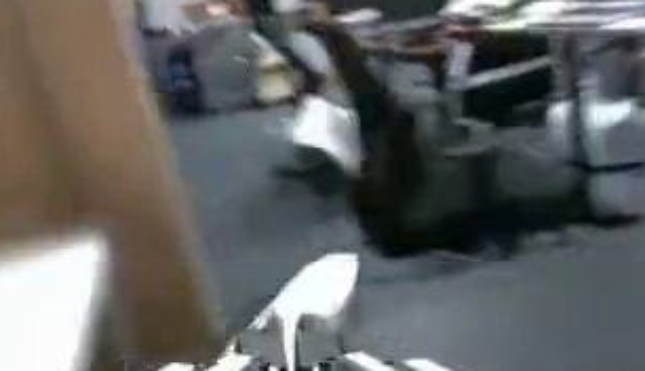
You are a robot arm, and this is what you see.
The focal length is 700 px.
Q1. Which is closer: the surface at (437,36), the surface at (213,334)?
A1. the surface at (213,334)

Q2. Verify: the surface at (213,313) has smaller depth from the camera than the surface at (502,171).
A2. yes

Q3. distance from the surface at (437,36) to the surface at (213,313)?
A3. 155 cm

Q4. I need to know: is the surface at (315,184) over 200 cm from the camera?
A4. yes

Q5. Which of the surface at (327,209) and the surface at (152,38) is at the greater distance from the camera?
A5. the surface at (152,38)

